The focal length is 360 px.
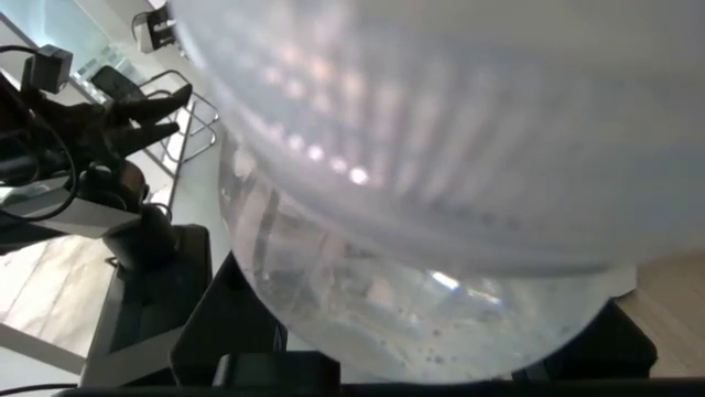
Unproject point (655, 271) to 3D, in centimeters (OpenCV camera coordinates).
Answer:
(30.6, 7.5, 36.1)

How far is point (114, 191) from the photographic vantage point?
46.0 cm

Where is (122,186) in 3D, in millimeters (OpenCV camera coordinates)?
(-298, -13, 467)

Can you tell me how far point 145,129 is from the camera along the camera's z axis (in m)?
0.49

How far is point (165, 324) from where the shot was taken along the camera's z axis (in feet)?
1.48

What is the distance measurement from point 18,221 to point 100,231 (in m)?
0.08

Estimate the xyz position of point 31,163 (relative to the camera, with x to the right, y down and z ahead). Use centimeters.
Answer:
(-35.8, -3.7, 39.9)

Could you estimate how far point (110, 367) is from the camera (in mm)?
414

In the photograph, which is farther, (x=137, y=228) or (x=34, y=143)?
(x=137, y=228)

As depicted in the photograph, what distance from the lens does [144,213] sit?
20.25 inches

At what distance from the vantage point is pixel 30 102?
391 mm

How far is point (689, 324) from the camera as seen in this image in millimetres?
322

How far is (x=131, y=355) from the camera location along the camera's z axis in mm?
421

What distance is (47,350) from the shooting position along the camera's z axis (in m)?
1.52

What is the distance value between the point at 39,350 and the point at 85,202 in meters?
1.59

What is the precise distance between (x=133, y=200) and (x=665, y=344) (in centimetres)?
60.9

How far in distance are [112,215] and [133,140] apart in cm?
10.2

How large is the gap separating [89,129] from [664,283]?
64.6 centimetres
